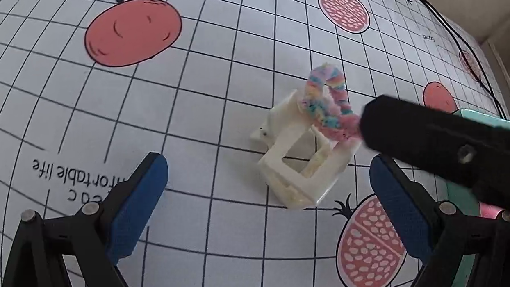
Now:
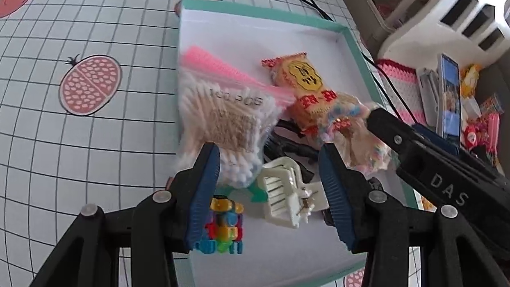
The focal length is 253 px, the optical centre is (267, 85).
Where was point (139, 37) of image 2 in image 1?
hidden
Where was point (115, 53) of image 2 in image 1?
hidden
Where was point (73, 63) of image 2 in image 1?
[346, 213]
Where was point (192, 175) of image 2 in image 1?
on the gripper
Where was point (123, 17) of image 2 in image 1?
hidden
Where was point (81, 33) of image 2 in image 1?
hidden
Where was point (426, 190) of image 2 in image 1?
on the gripper
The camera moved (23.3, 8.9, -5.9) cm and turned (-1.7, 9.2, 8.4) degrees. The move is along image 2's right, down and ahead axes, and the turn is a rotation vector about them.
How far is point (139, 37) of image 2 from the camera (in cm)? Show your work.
Match in image 1: hidden, so can't triangulate
Depth by eye ≈ 24.8 cm
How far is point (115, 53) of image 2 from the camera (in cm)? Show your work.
Match in image 1: hidden, so can't triangulate
Depth by eye ≈ 22.7 cm
